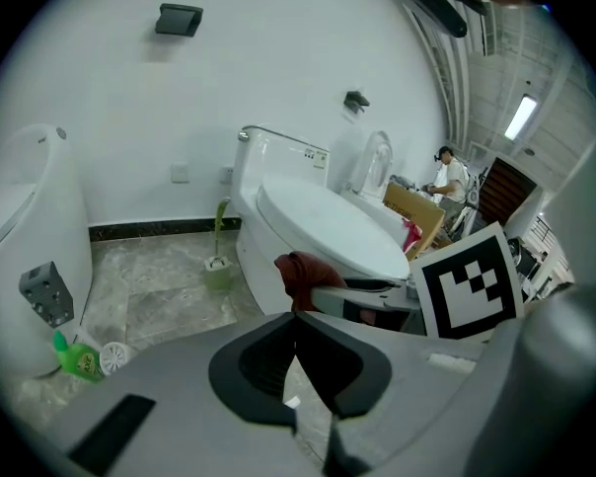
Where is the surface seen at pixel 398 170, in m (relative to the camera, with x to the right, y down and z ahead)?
(1.364, -0.920, 1.694)

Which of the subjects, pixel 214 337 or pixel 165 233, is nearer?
pixel 214 337

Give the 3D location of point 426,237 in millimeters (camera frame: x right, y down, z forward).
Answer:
(1254, -5, 1189)

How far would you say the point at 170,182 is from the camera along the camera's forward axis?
1.852 ft

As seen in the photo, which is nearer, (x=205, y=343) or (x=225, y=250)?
(x=205, y=343)

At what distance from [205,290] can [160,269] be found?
9.84 inches

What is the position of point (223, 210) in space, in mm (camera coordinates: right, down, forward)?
(-226, -84, 417)

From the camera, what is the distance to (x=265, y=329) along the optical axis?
0.259ft

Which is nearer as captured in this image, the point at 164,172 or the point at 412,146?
the point at 164,172

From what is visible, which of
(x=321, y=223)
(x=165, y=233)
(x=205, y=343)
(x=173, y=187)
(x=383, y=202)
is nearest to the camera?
(x=205, y=343)

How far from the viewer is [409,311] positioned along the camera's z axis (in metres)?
0.082

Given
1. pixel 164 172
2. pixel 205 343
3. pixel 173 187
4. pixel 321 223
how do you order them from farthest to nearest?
pixel 173 187 > pixel 164 172 > pixel 321 223 > pixel 205 343

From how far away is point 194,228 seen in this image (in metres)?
0.772

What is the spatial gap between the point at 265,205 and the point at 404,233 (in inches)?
34.54

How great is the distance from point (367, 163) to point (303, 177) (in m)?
0.642

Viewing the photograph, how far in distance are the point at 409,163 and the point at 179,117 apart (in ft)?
8.696

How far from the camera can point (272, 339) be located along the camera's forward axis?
0.253 feet

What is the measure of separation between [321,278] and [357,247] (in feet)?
0.393

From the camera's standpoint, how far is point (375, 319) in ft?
0.357

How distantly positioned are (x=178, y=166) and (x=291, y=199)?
65.1 cm

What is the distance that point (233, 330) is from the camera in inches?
2.94

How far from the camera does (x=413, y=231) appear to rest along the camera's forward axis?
77.2 centimetres

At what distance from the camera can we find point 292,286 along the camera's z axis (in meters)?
0.170
